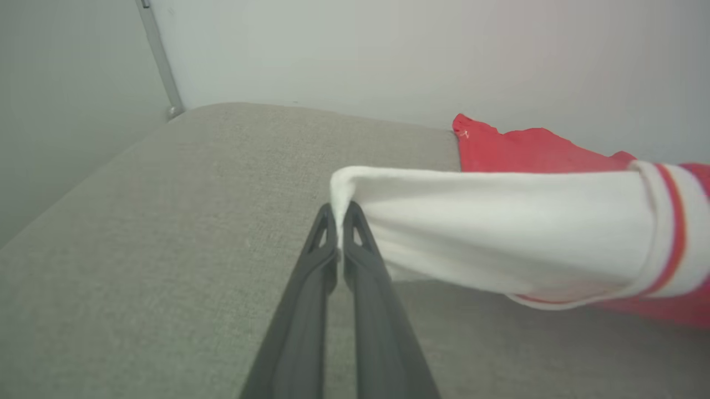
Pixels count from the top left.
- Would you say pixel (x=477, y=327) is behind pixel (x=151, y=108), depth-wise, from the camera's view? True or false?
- false
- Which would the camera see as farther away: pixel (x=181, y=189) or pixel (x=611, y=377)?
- pixel (x=181, y=189)
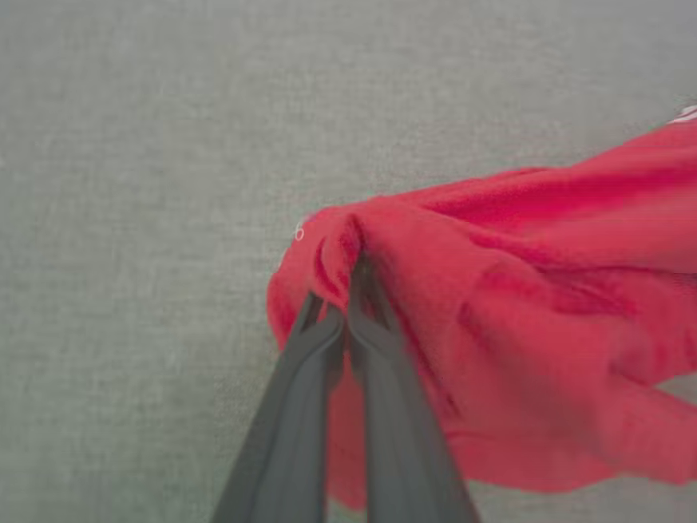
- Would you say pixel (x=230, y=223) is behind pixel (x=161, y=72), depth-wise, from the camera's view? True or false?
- false
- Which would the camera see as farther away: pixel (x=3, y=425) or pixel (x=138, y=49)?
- pixel (x=138, y=49)
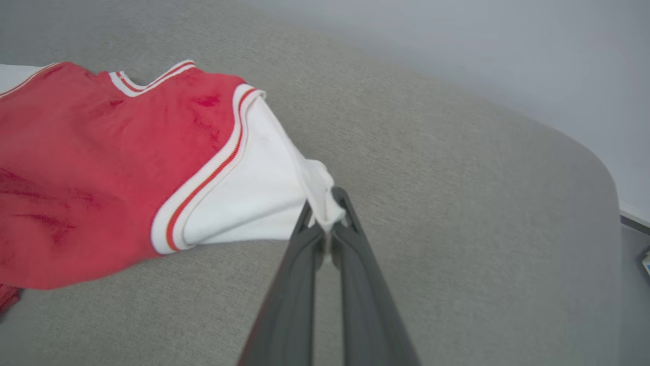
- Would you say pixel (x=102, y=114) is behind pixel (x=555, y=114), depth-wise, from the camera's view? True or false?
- false
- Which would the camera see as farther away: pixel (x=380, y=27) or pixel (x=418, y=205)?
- pixel (x=380, y=27)
